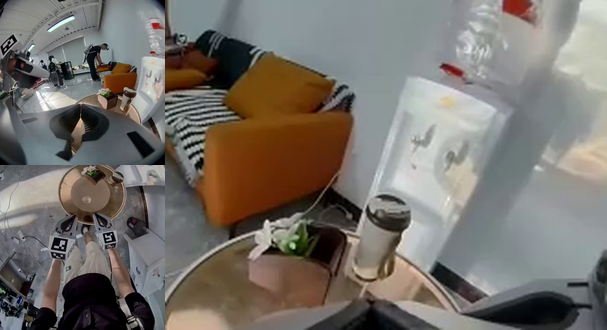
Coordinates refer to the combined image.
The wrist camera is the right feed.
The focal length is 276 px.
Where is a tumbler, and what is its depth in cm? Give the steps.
Location: (378, 235)
Opposite edges: (355, 231), (397, 245)
Apparent size = √((397 − 355)² + (245 − 231)²) = 44 px
Actual size ≈ 8.7 cm
Depth = focal length × actual size / apparent size = 276 × 8.7 / 44 = 54.6 cm
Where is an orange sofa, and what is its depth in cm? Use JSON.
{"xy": [267, 138], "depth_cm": 93.1}
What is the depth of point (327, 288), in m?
0.449
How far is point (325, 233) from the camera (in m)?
0.515
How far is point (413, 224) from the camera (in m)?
0.852
